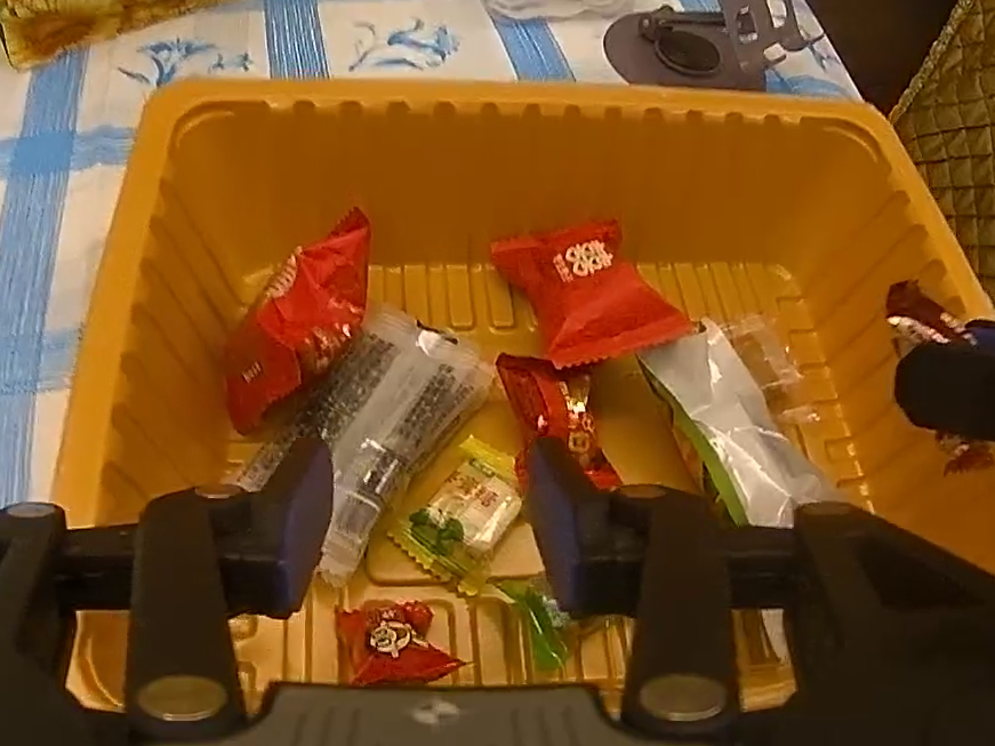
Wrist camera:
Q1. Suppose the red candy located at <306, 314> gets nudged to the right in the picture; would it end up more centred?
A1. Yes

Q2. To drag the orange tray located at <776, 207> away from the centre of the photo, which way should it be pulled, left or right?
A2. Right

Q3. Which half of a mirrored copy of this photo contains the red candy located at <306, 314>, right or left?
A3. Right

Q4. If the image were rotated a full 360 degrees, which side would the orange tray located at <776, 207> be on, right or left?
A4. Right

